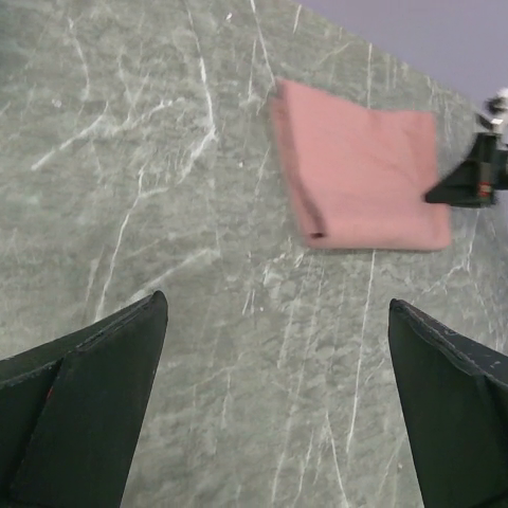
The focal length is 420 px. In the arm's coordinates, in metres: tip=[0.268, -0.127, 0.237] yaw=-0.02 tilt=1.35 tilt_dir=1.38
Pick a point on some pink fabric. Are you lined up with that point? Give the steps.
Pink fabric: pixel (359, 164)
Spot straight below the gripper: (107, 371)
Offset right in the image ≈ 0.260 m
Offset up in the image ≈ 0.289 m
Image right, in the arm's axes = (cos(yaw), sin(yaw)) = (cos(-0.02), sin(-0.02)) = (1.000, -0.020)
Image up, in the arm's axes = (-sin(yaw), cos(yaw)) = (0.020, 1.000)
Move = offset right · image right + offset up · image up = 0.260 · (1.000, -0.020) + 0.289 · (0.020, 1.000) = (0.266, 0.284) m
Target = tip + move = (0.268, -0.127) + (0.266, 0.284) = (0.534, 0.157) m
Distance to move = √(0.266² + 0.284²) = 0.389 m
Lined up (within 0.02 m)? 0.389 ≥ 0.02, so no
